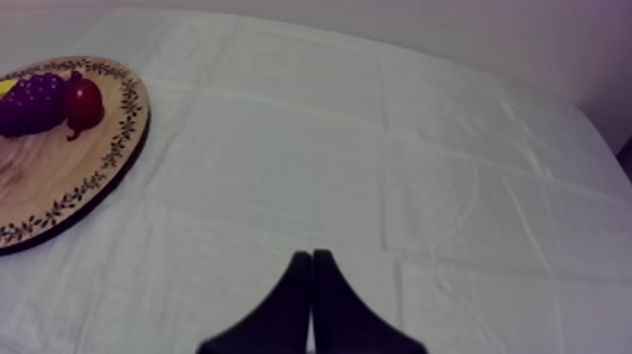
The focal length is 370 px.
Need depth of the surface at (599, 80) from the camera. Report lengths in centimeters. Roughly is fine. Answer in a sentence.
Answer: From the lens, the surface at (599, 80) is about 64 centimeters away.
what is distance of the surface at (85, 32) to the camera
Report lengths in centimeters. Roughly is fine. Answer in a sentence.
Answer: The surface at (85, 32) is at a depth of 45 centimeters.
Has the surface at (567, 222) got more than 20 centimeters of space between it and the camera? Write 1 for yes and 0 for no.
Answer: 1
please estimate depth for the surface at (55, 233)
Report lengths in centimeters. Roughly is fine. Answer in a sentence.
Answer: From the viewpoint of this photo, the surface at (55, 233) is 24 centimeters away.
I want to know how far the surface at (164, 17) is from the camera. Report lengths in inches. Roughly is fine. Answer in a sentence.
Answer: Looking through the camera, the surface at (164, 17) is about 20 inches away.
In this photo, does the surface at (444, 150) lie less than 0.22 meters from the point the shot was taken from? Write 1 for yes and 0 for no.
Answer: 0
